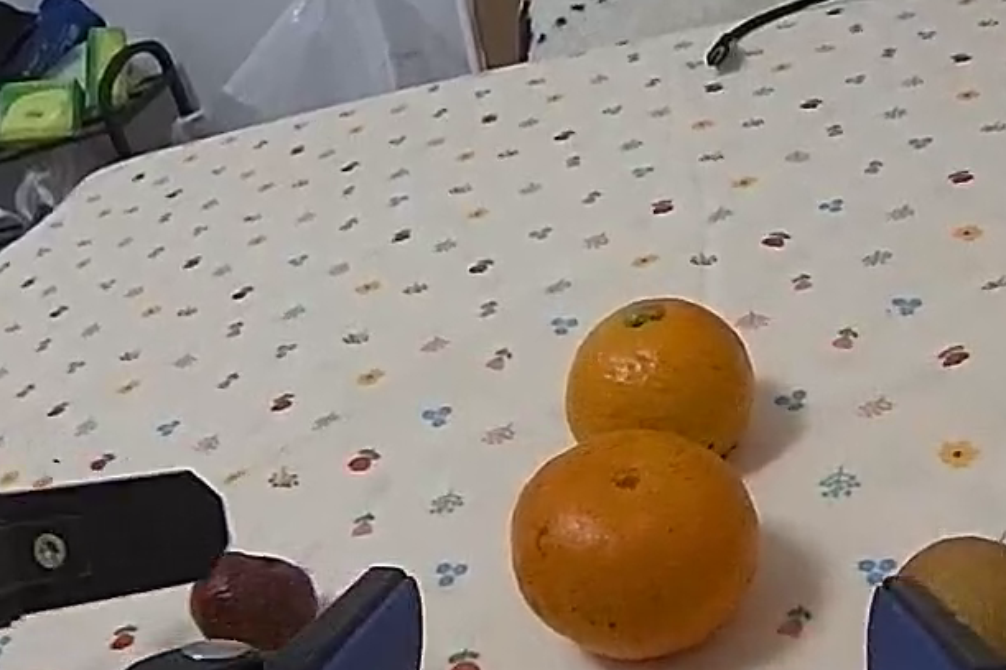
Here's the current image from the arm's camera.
Q: After mirroring the image horizontally, which of the two has the larger x coordinate, the brown fruit at 254,598 or the orange at 638,539?
A: The brown fruit.
Q: If someone who confuses left with right were asked to point at the object on the left here, which would they point at, the orange at 638,539 or the brown fruit at 254,598?
A: The orange.
